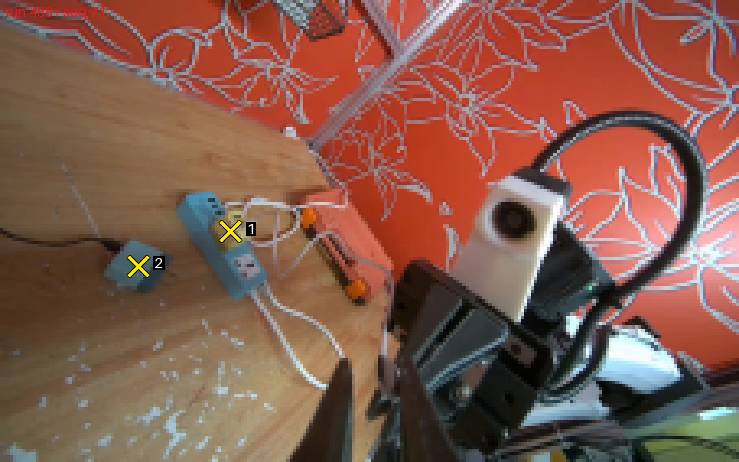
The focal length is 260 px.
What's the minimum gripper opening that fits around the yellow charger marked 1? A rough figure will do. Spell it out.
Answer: Fifty-one millimetres
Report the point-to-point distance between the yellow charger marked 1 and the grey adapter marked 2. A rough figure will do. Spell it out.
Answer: One hundred one millimetres
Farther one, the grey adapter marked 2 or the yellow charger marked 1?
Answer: The yellow charger
